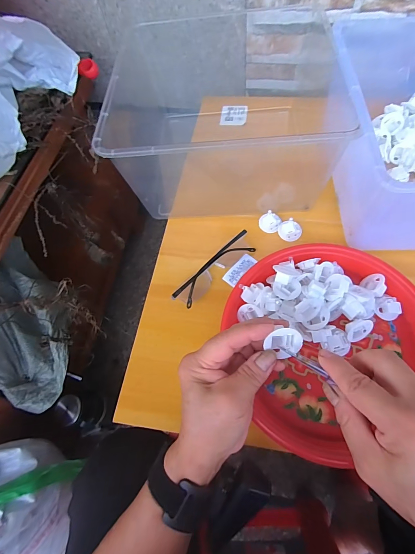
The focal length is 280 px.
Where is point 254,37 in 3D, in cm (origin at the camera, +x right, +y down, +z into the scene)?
(8.8, -44.2, 51.2)

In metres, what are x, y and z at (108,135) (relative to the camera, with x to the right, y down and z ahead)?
(-0.230, -0.330, 0.669)

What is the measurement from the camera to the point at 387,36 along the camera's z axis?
1.457 feet

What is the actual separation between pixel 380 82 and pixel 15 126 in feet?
2.035

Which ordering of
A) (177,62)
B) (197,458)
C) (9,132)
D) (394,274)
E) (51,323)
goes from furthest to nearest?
(177,62), (51,323), (9,132), (394,274), (197,458)

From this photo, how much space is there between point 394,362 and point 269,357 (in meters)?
0.091

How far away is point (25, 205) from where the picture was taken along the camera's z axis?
485 mm

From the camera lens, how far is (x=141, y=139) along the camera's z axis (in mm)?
701

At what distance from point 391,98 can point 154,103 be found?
49.7 cm

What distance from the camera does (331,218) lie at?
40.7 cm

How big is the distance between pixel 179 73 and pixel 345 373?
0.658 metres

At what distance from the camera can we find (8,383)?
0.523 meters

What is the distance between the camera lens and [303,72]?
20.91 inches

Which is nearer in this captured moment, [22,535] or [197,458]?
[197,458]

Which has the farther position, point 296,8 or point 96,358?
point 96,358

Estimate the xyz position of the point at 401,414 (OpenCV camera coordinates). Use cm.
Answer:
(11.6, 8.2, 16.3)

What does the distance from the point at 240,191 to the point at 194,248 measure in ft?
0.390

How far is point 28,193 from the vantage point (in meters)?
0.487

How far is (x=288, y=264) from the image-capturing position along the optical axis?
1.142 ft

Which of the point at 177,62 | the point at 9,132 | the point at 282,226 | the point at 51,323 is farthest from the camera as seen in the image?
the point at 177,62

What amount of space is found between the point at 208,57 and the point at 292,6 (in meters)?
0.171

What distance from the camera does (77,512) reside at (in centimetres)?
30.9

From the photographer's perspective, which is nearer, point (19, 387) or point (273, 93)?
point (19, 387)
